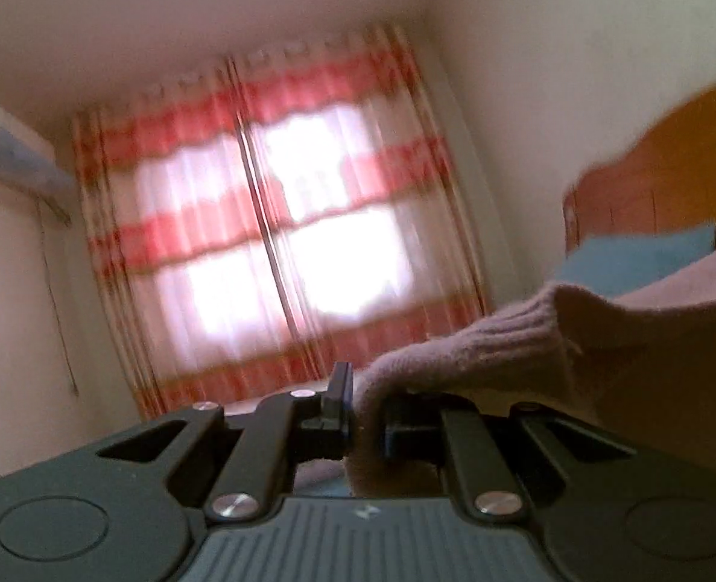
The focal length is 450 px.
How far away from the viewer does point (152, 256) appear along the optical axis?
8.012 ft

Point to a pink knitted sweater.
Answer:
(643, 319)

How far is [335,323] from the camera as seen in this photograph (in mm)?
2516

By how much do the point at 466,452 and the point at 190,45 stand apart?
9.325ft

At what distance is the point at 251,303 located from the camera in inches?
97.26

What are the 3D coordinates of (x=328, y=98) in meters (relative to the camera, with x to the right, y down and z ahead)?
(-0.186, -1.179, 2.570)

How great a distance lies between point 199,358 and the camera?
2.449m

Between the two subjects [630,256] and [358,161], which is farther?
[358,161]

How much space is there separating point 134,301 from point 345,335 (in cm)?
126.8

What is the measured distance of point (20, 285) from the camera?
185.3cm

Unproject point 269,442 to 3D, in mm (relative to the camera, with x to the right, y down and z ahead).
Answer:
(-17, 29, 81)

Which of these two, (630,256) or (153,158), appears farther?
(153,158)

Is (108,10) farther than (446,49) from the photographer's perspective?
No

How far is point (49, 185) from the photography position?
2058mm

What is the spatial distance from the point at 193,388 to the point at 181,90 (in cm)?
184.1

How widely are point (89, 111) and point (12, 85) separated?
631mm

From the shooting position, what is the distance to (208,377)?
244.6 cm

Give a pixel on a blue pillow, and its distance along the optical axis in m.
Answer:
[637, 259], 1.105 m

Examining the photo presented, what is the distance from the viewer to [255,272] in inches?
97.40
